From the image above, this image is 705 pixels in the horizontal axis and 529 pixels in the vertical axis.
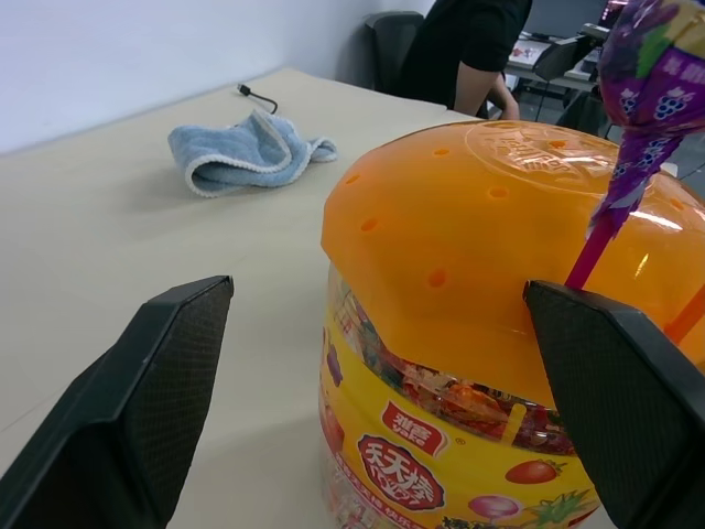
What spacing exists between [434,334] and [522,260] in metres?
0.028

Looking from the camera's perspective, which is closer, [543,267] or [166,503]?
[166,503]

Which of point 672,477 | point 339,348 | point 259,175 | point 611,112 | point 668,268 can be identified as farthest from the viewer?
point 259,175

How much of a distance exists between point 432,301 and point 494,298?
0.047 ft

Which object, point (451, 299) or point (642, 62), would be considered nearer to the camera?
point (642, 62)

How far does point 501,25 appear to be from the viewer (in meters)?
0.925

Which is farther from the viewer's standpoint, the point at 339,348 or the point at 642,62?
the point at 339,348

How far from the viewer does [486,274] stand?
10.4cm

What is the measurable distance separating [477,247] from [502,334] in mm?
22

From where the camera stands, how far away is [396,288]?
0.109 metres

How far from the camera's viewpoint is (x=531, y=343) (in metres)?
0.098

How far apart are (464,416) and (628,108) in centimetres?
8.4

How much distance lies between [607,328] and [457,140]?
88 millimetres

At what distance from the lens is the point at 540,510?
0.135 meters

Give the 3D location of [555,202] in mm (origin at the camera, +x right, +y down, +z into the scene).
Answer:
(54, -17, 112)

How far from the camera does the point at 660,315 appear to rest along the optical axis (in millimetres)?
102

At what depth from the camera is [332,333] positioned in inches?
5.95

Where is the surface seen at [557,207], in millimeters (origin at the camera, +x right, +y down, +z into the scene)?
(54, -15, 111)

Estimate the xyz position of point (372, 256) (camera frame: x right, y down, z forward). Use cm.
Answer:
(0.6, -0.3, 11.6)

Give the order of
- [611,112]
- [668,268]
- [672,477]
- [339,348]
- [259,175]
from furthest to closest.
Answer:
[259,175] > [339,348] > [668,268] > [611,112] > [672,477]

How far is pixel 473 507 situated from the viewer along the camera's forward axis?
138mm

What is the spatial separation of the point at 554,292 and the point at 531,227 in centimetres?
2.5

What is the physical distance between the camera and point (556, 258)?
10.3cm
